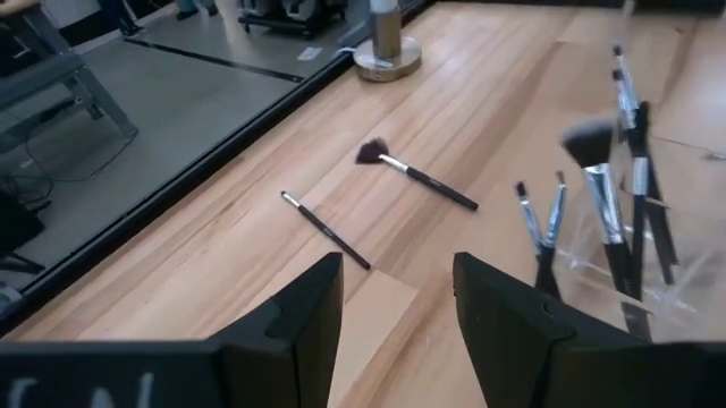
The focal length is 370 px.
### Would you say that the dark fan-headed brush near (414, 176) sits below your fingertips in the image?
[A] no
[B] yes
[A]

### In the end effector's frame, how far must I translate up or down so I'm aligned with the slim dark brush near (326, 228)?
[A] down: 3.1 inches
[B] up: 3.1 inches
[A]

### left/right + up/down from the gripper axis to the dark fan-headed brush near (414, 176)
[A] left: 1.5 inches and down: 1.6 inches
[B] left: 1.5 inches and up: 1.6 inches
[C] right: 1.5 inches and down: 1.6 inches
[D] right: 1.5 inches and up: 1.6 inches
[C]

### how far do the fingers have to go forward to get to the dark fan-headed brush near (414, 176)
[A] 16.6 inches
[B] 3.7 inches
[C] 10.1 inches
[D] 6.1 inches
[C]

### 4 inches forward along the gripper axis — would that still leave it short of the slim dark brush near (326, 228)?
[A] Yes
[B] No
[A]

